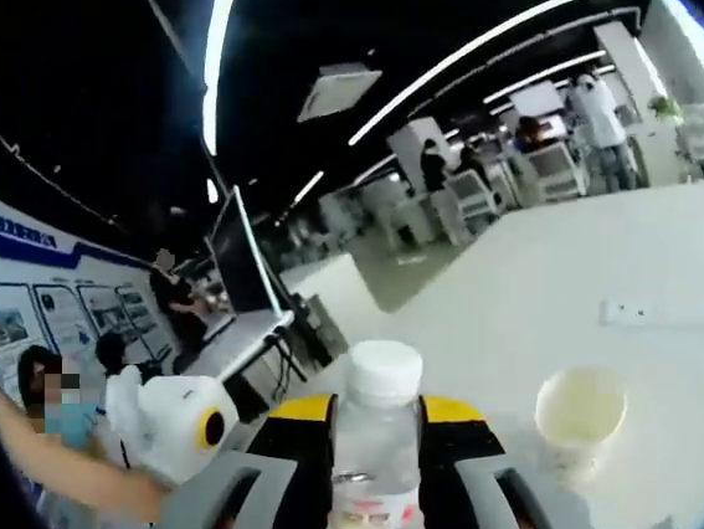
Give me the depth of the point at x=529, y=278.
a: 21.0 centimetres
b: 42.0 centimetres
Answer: b
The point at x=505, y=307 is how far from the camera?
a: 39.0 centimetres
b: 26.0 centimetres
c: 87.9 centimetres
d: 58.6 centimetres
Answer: a
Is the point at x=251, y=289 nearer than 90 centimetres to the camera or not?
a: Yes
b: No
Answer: a
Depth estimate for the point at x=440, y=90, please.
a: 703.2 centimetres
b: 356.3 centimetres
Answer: b
